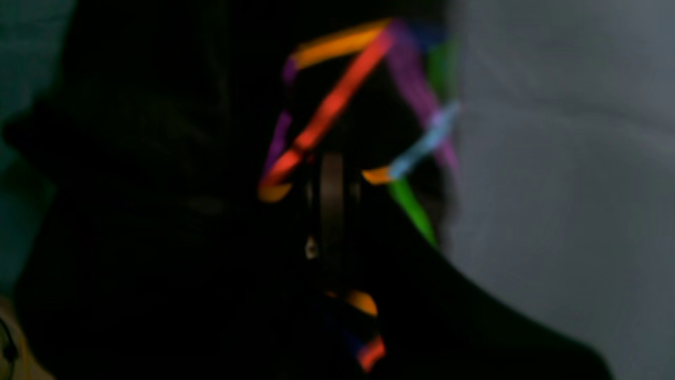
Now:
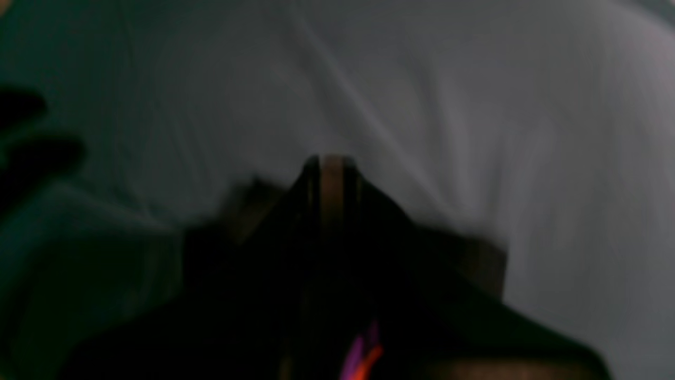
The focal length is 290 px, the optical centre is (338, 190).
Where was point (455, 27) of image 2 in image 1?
out of view
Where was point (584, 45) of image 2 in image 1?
out of view
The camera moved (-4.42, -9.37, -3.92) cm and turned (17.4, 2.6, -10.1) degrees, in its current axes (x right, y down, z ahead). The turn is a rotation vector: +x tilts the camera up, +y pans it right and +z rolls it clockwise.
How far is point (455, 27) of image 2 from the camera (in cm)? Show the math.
Same point in image 1: out of view, so can't triangulate
Depth by eye ≈ 26.8 cm
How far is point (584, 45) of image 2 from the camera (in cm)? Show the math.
Same point in image 1: out of view, so can't triangulate
Depth by eye ≈ 27.0 cm
